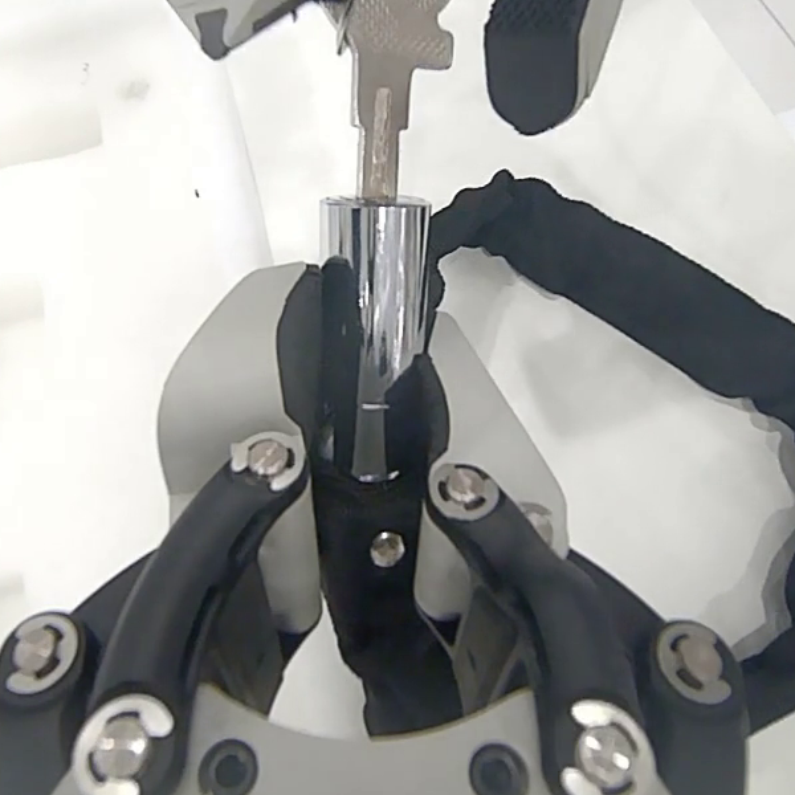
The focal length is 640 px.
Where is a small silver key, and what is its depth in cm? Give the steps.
Location: (388, 25)
Edge pixels: (342, 46), (452, 51)
Size in the image = √((452 − 342)² + (51 − 46)²) = 110 px
True size ≈ 1.8 cm
Depth = focal length × true size / size in the image = 640 × 1.8 / 110 = 10.5 cm
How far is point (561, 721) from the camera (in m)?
0.06
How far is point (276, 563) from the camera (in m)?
0.08
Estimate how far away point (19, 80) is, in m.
0.24
